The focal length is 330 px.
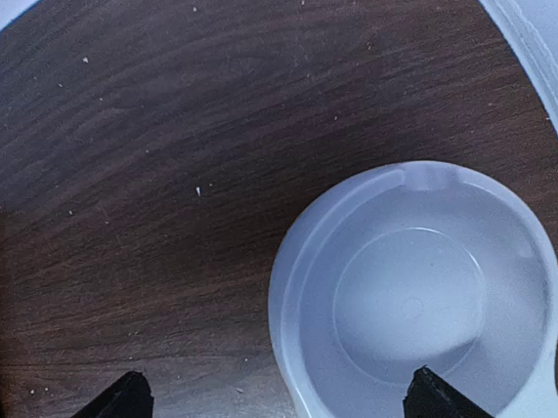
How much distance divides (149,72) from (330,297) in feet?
0.668

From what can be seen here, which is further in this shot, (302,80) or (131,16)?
(131,16)

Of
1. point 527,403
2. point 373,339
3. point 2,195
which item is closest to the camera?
point 527,403

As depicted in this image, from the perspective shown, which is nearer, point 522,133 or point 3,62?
point 522,133

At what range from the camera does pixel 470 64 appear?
0.631ft

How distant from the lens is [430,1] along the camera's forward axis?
205 mm

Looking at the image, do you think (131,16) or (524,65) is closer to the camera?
(524,65)

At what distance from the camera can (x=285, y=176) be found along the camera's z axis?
0.196 meters

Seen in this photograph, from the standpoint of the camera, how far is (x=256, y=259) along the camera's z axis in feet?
0.626

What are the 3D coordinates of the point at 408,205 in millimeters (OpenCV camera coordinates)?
(63, -2, 152)

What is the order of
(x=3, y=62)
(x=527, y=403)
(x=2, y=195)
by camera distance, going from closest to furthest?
(x=527, y=403)
(x=2, y=195)
(x=3, y=62)

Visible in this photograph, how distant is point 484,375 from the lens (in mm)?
137

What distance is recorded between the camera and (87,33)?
0.805ft

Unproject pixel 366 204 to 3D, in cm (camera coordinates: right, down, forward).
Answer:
(3.7, -0.2, 13.7)

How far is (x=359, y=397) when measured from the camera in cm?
14.1

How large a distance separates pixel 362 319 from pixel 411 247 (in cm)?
4.9

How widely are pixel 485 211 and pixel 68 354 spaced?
0.284m

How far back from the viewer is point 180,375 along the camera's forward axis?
18.5 centimetres

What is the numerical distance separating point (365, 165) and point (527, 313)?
0.406ft

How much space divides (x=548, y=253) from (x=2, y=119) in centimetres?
44.3

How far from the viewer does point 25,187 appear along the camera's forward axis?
8.92 inches

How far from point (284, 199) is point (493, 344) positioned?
14.7 cm

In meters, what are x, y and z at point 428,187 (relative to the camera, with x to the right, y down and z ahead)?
(0.068, -0.010, 0.141)
